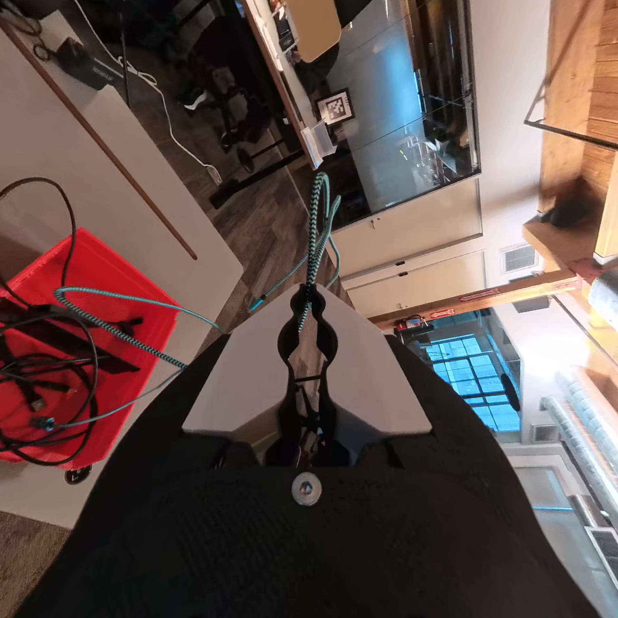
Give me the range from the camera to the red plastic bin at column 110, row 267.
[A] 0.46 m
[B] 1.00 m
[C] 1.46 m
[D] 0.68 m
A
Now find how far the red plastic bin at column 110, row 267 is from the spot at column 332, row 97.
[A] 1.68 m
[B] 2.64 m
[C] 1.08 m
B
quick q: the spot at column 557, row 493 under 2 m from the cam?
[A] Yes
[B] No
B
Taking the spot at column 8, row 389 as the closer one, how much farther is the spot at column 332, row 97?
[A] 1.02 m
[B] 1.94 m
B
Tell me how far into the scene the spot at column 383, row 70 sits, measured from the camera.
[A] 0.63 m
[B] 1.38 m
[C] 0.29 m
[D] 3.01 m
D
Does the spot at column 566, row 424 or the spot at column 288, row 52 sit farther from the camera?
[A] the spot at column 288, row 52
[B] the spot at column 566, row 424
B
